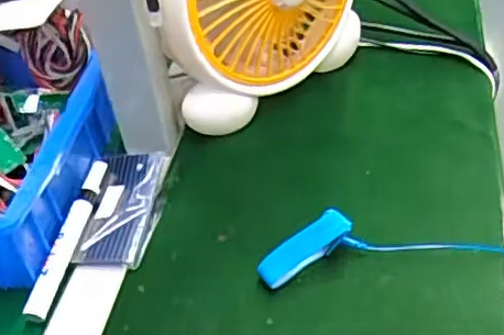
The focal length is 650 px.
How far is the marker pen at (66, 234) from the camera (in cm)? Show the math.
Edge pixels: (101, 160), (32, 320)
Real size across the line of sight ≈ 13.6 cm
Size in the image = √((101 − 32)² + (320 − 160)²) = 174 px
Distance from the camera = focal length × real size ÷ size in the image = 650 × 13.6 ÷ 174 = 50.8 cm
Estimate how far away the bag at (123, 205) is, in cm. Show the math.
Edge pixels: (144, 153), (106, 265)
Real size across the line of sight ≈ 9.7 cm
Size in the image = √((144 − 106)² + (265 − 153)²) = 118 px
Distance from the camera = focal length × real size ÷ size in the image = 650 × 9.7 ÷ 118 = 53.4 cm
